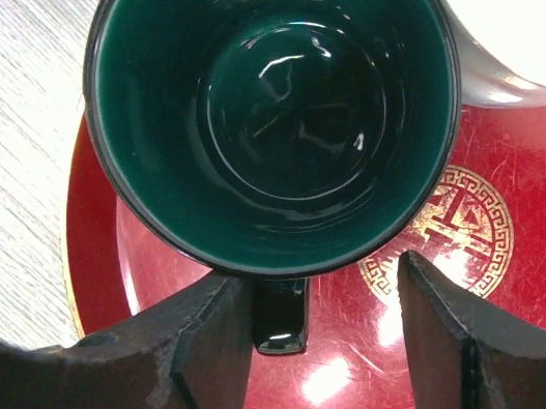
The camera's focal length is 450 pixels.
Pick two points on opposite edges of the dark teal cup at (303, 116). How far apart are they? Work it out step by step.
Physical size ≈ 8.7 cm
Edge pixels: (87, 116), (458, 116)
Size in the image = 458 - 87 = 371 px
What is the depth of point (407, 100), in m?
0.126
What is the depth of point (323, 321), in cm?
20.6
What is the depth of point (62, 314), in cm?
20.6
